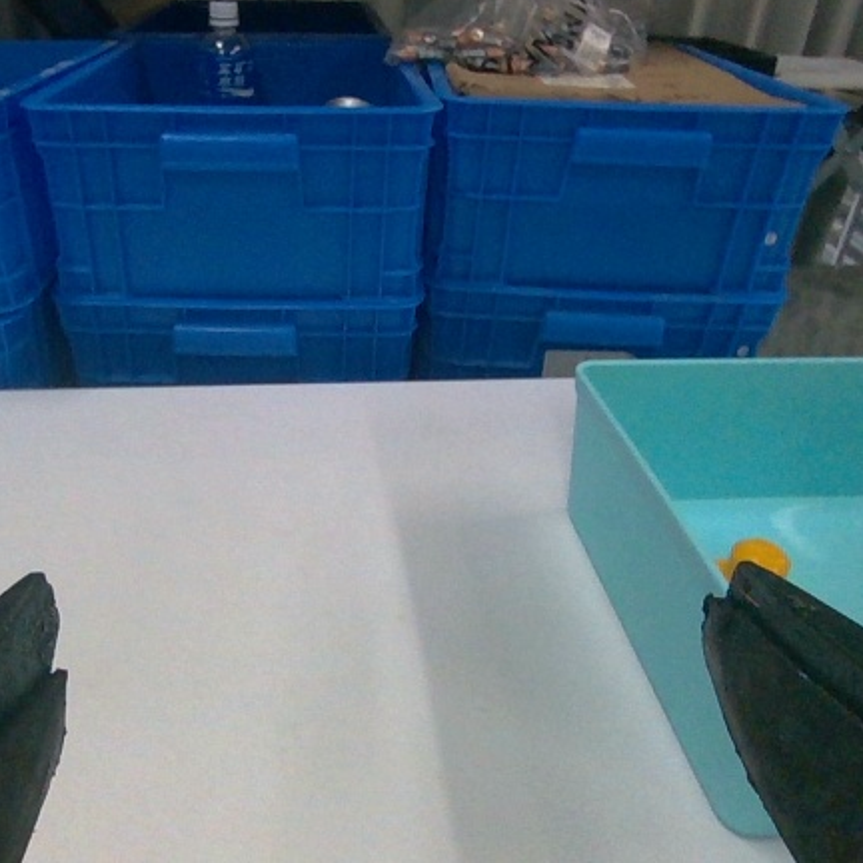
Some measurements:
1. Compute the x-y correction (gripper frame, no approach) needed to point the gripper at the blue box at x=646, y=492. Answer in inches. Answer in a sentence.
The sideways and vertical offset from the gripper's axis to the blue box at x=646, y=492 is 5.6 in to the right and 6.2 in down.
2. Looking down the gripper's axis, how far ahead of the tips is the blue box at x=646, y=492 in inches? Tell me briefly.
8.9 in more.
